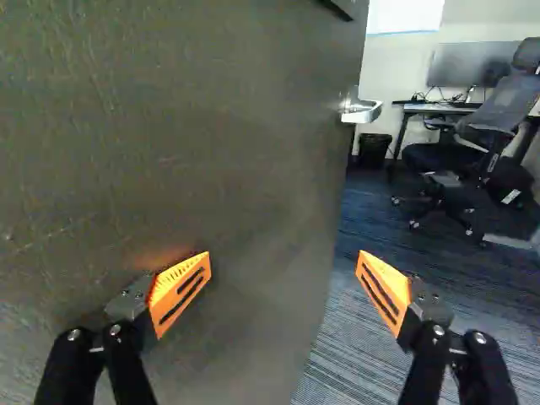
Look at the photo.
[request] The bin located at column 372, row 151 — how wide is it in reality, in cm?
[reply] ~32 centimeters
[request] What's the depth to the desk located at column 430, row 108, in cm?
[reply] ~190 centimeters
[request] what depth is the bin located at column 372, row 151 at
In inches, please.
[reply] ~99 inches
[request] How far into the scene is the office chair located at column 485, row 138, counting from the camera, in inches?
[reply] ~51 inches
